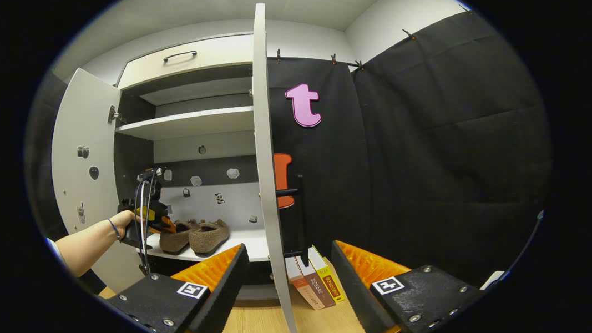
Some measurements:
Point (378,74) vs point (243,56): is the first one nearer the camera?
No.
Taking point (184,241) as the reference, how far behind it is point (430,182) in depth? A rough figure will do.
249 mm.
Could you work out the distance between point (205,63) and point (435,180)? A rough figure will do.
1073 mm.
How far off is point (205,63) from whoever took this picture? A rough figure will do.
402 mm.
How far from the camera would you say point (302,28) is? A rough figure will do.
1401 mm.
distance from point (302,28) to point (378,74)? A rough figure will do.
1261 mm.
